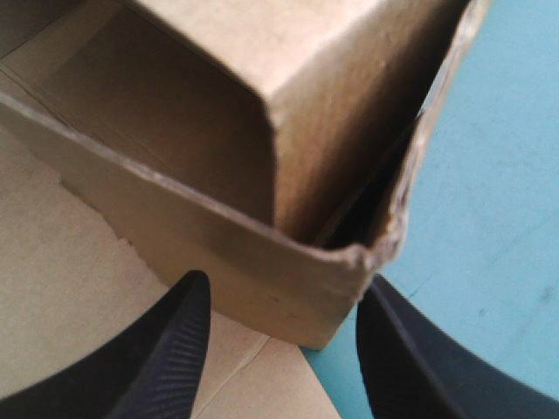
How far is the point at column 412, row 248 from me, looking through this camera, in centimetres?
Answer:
25.1 centimetres
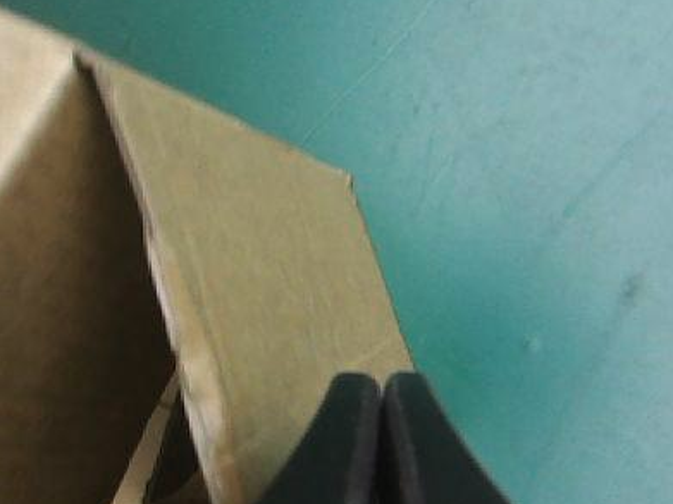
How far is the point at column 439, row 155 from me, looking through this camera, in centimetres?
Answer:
28.2 centimetres
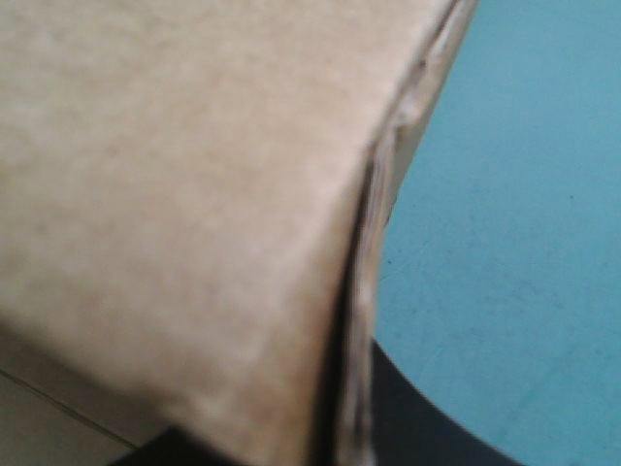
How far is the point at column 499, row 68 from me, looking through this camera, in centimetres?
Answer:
32.8 centimetres
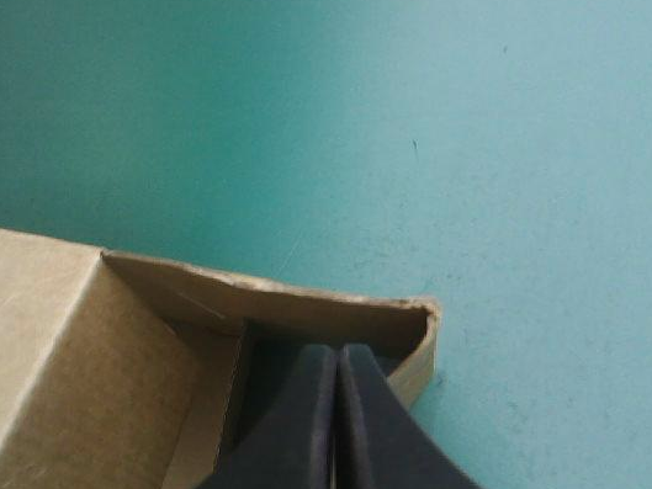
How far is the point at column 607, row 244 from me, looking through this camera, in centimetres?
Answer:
34.7 centimetres
